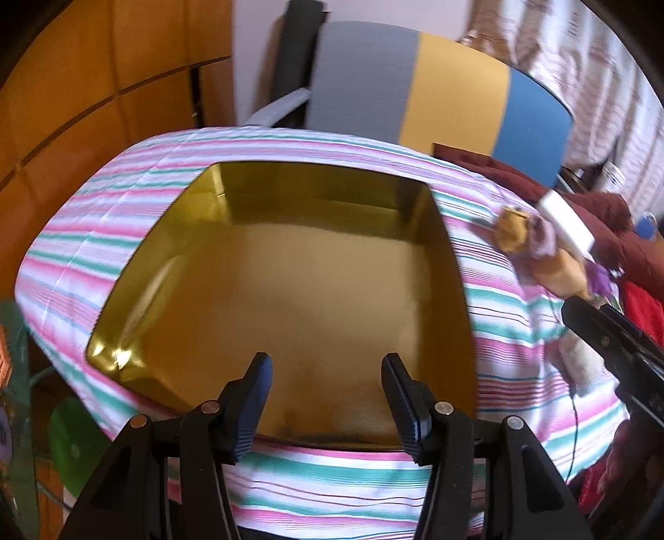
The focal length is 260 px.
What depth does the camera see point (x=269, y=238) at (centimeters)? 25.9 cm
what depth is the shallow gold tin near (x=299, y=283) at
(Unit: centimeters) 22.9 cm
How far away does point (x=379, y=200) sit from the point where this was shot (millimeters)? 286 mm
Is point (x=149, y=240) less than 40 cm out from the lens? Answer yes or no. yes
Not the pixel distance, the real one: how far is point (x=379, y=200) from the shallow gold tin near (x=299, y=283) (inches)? 5.7 in
